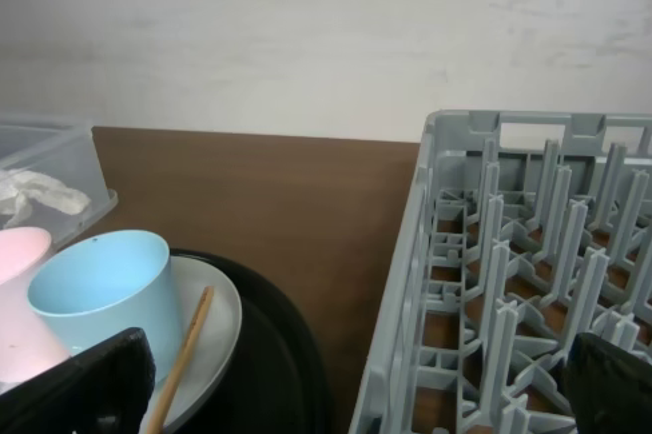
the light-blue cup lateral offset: 7 inches left.
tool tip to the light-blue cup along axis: 6 inches.
